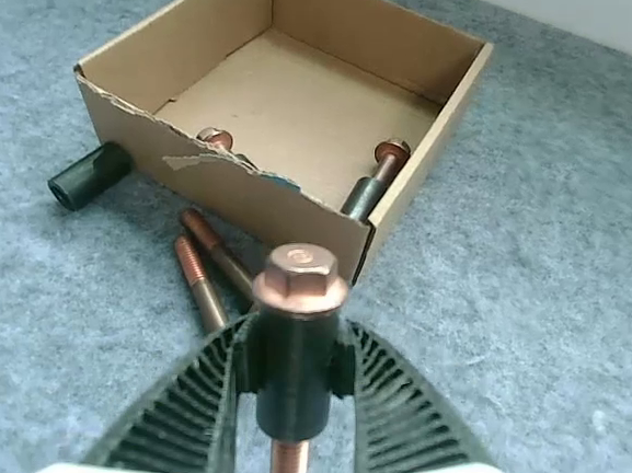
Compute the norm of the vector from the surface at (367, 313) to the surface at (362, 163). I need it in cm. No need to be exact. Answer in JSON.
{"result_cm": 9}

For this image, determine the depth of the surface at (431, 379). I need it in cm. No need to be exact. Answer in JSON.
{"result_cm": 21}

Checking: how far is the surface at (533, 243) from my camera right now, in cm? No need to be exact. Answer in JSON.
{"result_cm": 26}

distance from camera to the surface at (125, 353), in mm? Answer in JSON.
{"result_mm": 200}

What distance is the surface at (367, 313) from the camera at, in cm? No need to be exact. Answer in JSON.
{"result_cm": 22}

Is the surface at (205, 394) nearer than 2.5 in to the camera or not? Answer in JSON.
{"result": false}

